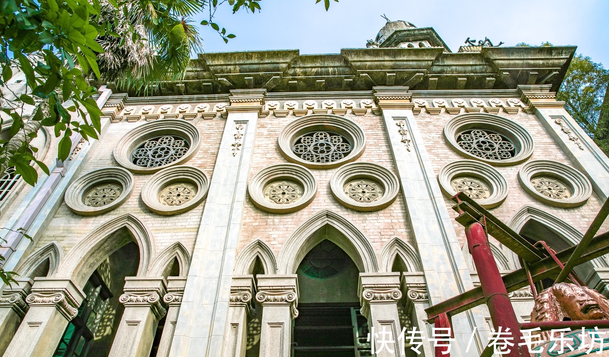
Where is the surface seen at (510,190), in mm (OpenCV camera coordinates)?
(4042, 245, 8625)

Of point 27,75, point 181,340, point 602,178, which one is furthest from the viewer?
point 602,178

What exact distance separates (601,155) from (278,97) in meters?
7.48

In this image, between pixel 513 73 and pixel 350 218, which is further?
pixel 513 73

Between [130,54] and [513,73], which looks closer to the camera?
[130,54]

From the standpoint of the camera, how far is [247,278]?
23.0 feet

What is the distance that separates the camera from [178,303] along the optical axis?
6.73 m

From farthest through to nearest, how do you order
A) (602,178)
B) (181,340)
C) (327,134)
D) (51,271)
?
(327,134)
(602,178)
(51,271)
(181,340)

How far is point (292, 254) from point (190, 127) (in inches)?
187

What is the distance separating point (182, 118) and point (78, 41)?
25.4ft

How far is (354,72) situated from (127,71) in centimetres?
558

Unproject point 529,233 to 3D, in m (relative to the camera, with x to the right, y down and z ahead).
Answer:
(4.26, 1.04, 8.29)

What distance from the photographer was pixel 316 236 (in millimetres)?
8023

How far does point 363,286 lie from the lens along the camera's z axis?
6.82 meters

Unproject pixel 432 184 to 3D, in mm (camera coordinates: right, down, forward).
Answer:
(2455, 117, 8438)

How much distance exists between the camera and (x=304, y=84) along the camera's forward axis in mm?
11734

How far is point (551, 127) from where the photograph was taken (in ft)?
33.0

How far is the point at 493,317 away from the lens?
357 cm

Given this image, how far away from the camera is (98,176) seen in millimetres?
9250

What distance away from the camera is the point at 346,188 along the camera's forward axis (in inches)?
349

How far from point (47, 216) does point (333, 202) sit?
17.4ft

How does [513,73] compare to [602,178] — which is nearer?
[602,178]

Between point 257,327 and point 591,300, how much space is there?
6.18 m
